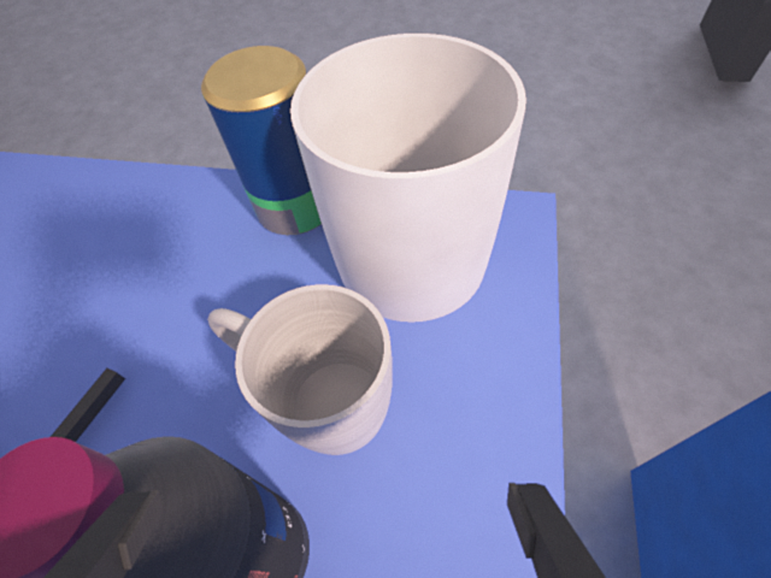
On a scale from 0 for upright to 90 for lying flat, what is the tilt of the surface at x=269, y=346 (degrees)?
around 2 degrees

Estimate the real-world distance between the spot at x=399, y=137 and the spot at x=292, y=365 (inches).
around 6.8 inches

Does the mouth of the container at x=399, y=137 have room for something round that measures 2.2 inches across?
yes

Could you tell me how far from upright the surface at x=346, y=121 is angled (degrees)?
around 1 degree

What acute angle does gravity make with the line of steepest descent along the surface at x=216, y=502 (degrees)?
around 26 degrees

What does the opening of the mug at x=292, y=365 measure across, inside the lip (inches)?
around 2.7 inches

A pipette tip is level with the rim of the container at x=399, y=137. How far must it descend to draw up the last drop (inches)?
around 5.2 inches

